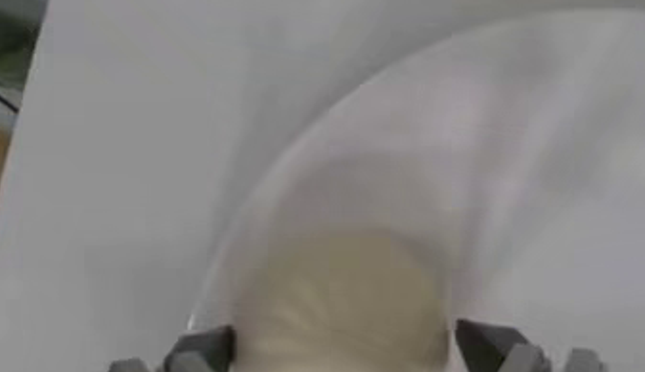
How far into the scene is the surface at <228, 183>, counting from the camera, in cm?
The depth is 26.5 cm.
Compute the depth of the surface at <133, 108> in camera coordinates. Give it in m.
About 0.271 m from the camera.
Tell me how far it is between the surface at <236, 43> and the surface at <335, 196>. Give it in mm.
I get 82 mm.
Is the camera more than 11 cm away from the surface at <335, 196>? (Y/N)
Y
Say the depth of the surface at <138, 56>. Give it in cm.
27.3 cm, roughly.
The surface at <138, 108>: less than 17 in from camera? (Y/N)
Y
